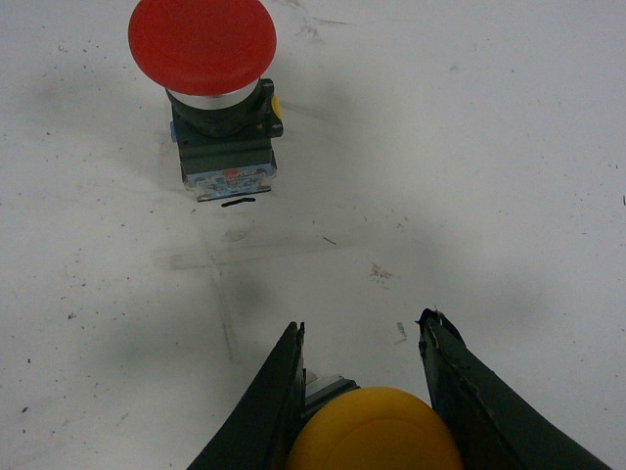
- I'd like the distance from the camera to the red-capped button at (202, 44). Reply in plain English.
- The camera sees the red-capped button at (202, 44) at a depth of 102 mm.
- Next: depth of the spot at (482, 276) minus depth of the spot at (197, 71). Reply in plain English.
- Seen from the camera, the spot at (482, 276) lies further off than the spot at (197, 71) by about 70 mm.
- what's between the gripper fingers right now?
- A part with a rounded yellow-orange top, which looks like a push button, is between the fingers.
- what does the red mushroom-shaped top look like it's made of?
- It looks like it's made of plastic.
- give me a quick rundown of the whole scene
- A push-button switch with a red mushroom head lies on a scuffed, whitish surface near the top left. At the bottom, two dark gripper fingers sit either side of a part with a rounded yellow-orange top. The rest of the surface is mostly empty apart from smudges and small dark specks.
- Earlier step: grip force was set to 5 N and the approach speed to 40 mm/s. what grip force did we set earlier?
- The grip force was set to 5 N.
